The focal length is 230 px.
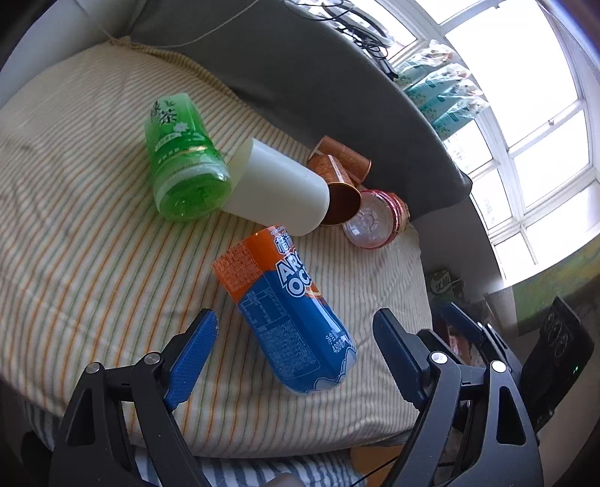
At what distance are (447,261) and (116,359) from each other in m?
0.855

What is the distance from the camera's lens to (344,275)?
0.290 meters

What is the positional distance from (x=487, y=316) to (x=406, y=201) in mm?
850

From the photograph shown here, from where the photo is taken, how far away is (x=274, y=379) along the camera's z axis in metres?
0.173

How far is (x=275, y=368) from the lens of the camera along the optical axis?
5.86 inches

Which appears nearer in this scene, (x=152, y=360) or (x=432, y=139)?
(x=152, y=360)

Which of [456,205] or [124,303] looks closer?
[124,303]

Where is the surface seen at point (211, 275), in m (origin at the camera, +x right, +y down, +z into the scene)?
(-0.070, 0.022, 0.181)

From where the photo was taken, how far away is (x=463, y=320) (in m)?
0.178

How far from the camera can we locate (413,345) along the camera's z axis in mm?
79

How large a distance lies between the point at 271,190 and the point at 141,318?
14.3 centimetres

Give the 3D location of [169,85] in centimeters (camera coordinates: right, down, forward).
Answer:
(-18.4, -23.9, 23.6)

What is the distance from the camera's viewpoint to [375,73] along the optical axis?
29.7cm

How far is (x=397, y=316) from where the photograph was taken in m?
0.328

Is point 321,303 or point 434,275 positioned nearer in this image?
point 321,303

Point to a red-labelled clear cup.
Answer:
[375, 219]

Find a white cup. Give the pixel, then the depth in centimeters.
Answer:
(278, 187), 18.9 centimeters

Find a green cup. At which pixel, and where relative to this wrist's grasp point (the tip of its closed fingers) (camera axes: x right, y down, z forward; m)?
(180, 161), offset (-0.081, -0.096, 0.009)

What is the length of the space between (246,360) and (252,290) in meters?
0.066

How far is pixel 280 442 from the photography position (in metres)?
0.146
